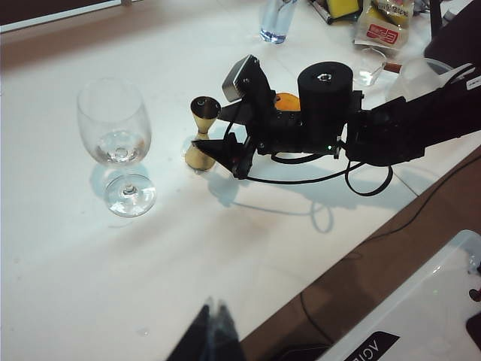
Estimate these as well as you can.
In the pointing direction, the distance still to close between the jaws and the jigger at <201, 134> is 428 mm.
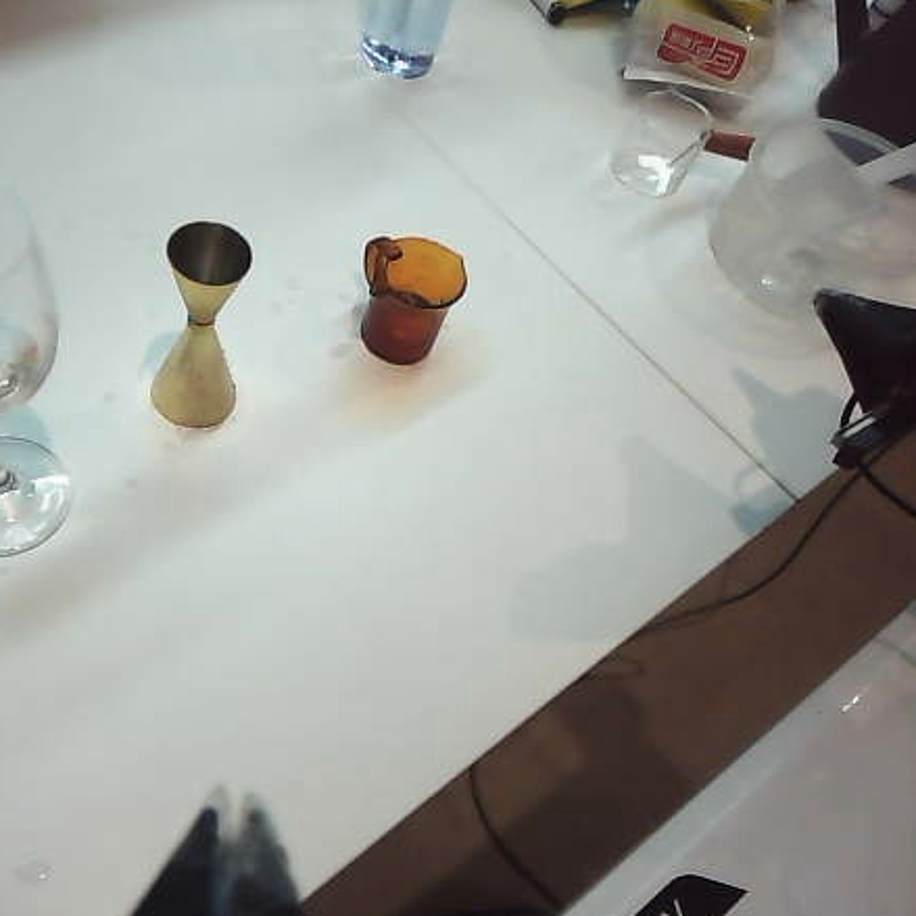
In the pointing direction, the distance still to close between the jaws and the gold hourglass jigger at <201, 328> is 429 mm.
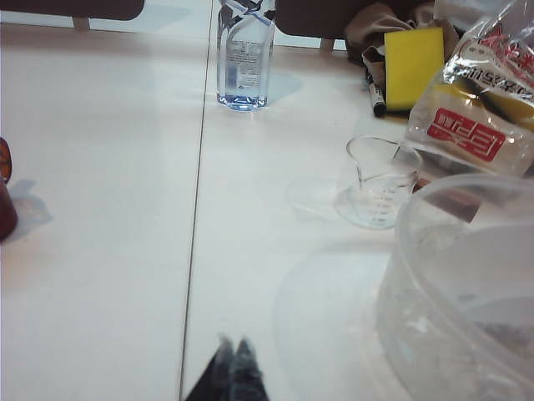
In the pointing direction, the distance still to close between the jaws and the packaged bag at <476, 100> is 283 mm.
